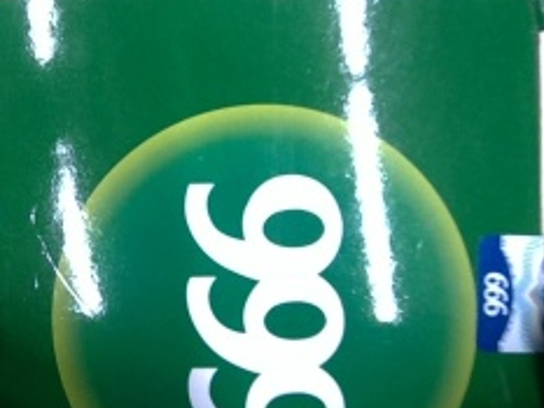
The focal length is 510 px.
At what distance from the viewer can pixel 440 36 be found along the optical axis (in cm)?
7.1

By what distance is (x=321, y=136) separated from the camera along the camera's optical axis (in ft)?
0.226

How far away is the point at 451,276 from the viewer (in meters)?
0.072

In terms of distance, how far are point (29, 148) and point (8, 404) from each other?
0.116 feet

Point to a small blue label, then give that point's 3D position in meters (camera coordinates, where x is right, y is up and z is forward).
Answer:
(510,292), at (0.032, -0.012, 0.074)

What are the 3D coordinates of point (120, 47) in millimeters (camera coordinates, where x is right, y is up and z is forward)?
(-20, 21, 65)

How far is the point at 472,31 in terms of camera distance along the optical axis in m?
0.072

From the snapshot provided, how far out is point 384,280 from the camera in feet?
0.232

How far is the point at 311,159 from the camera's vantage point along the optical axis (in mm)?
69

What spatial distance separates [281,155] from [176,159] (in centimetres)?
1.4

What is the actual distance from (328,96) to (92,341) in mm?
45

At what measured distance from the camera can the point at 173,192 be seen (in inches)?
2.60

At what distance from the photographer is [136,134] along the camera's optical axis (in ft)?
0.215

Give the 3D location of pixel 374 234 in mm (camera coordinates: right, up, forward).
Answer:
(13, -4, 70)
